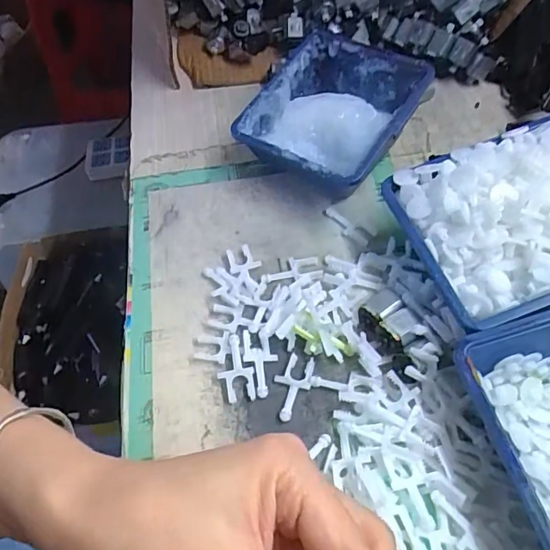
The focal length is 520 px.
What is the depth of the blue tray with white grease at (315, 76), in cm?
40.6
